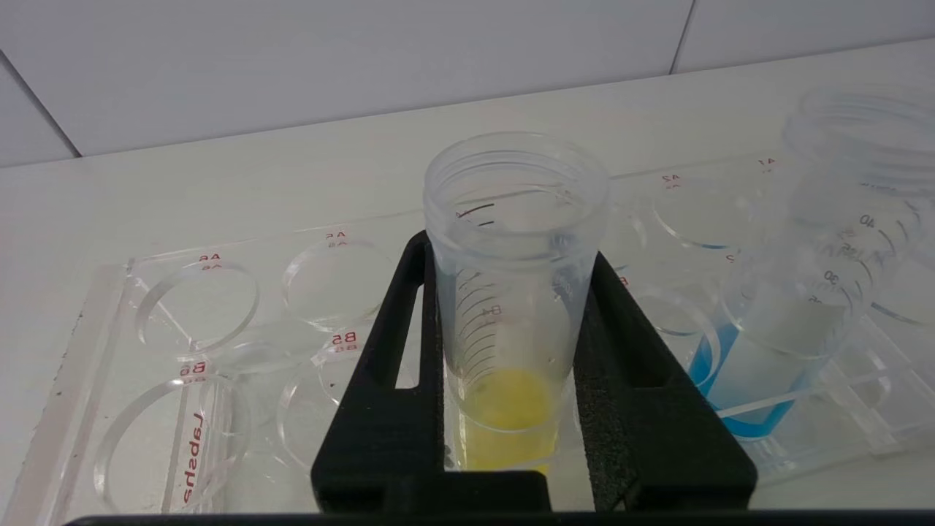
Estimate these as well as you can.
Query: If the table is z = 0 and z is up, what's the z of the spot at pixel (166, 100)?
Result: 0.028 m.
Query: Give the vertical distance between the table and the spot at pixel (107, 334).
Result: 0.000 m.
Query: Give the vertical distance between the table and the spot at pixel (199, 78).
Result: 0.038 m.
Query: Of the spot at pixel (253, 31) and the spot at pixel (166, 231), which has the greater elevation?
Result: The spot at pixel (253, 31).
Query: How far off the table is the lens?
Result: 0.177 m.
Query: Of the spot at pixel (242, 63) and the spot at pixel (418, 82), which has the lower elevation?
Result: The spot at pixel (418, 82).
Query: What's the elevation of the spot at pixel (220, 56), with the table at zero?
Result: 0.049 m.
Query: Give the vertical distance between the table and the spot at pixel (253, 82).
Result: 0.032 m.
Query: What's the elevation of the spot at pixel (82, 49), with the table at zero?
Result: 0.061 m.
